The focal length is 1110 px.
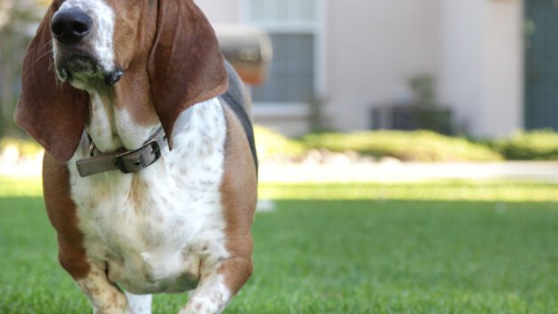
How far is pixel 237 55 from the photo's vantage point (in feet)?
39.5

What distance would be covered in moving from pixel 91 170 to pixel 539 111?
14189 mm

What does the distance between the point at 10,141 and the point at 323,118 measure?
15.6 ft

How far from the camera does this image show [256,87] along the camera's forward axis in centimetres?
1662

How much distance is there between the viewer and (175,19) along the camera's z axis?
3.10 m

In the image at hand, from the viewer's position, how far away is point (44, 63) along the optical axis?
318 centimetres

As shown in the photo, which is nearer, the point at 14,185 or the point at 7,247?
the point at 7,247

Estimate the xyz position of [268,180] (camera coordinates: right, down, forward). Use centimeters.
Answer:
(-11, 25, 1178)

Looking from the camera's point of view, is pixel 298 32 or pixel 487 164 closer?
pixel 487 164

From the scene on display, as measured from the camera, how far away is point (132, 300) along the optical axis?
3999mm

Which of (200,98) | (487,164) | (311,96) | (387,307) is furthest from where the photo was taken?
(311,96)

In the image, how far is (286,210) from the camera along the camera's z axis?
29.1 feet

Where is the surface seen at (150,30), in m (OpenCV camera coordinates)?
(-0.36, -0.35, 3.10)

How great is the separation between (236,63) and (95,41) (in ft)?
27.7

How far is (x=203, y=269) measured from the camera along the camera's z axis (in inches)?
130

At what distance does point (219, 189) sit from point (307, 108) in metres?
13.4

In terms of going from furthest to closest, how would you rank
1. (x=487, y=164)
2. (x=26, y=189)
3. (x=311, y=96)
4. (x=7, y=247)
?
(x=311, y=96)
(x=487, y=164)
(x=26, y=189)
(x=7, y=247)

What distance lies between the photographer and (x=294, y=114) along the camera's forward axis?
16639 mm

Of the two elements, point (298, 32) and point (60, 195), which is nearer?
point (60, 195)

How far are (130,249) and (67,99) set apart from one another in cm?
47

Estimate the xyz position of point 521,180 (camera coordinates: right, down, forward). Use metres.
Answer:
(2.58, 0.25, 11.93)

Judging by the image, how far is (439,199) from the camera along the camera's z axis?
980cm

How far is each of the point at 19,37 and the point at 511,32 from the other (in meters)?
6.91
